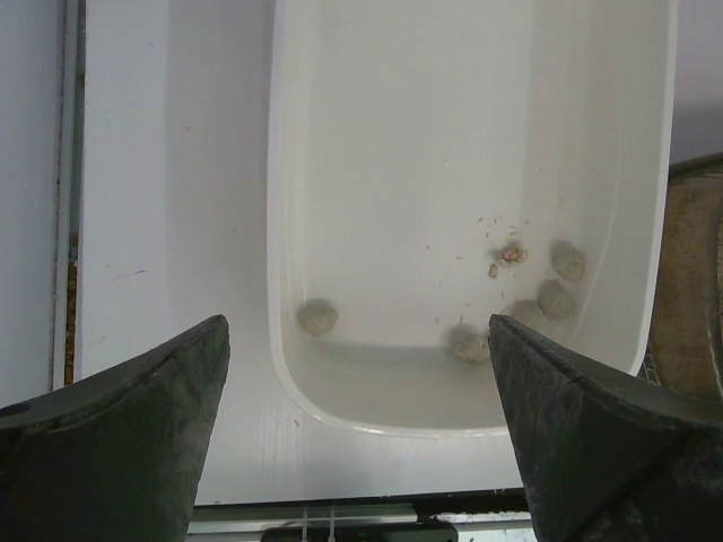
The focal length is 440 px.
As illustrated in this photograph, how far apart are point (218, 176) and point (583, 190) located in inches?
14.13

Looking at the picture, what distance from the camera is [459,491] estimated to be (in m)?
0.46

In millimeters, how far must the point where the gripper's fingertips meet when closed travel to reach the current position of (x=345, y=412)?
210

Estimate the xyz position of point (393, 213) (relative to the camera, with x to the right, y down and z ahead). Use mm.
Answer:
(28, -55, 421)

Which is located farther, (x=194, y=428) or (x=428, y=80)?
(x=428, y=80)

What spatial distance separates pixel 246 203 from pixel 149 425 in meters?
0.33

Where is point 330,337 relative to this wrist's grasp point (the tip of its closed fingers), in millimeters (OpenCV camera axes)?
(-30, 43, 269)

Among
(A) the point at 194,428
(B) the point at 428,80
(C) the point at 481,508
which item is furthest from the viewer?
(C) the point at 481,508

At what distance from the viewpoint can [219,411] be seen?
0.41 metres

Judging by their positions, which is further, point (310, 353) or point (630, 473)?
point (310, 353)

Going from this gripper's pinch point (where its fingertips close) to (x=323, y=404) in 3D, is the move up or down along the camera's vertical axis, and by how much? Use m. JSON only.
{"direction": "down", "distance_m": 0.083}

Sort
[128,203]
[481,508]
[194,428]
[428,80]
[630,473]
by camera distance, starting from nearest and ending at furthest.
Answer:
[630,473]
[194,428]
[128,203]
[428,80]
[481,508]

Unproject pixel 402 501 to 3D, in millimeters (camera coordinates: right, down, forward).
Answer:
(39, 236, 448)

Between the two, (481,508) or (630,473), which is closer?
(630,473)

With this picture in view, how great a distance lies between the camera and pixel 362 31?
1.337ft

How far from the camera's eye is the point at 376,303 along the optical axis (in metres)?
0.42

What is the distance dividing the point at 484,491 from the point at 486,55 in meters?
0.45

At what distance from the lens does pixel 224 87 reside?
394mm

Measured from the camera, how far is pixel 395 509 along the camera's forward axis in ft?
1.47

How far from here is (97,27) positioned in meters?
0.38

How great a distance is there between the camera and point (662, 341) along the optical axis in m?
0.40

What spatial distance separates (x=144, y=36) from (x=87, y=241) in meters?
0.19

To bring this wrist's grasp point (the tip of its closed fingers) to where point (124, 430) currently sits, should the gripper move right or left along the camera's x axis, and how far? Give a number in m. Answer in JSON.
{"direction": "left", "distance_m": 0.044}

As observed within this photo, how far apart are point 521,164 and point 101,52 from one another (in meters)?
0.40

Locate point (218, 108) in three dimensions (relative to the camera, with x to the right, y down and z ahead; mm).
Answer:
(-132, -147, 394)

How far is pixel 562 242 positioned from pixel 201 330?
41.1cm

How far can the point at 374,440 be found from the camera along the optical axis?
43.7 cm
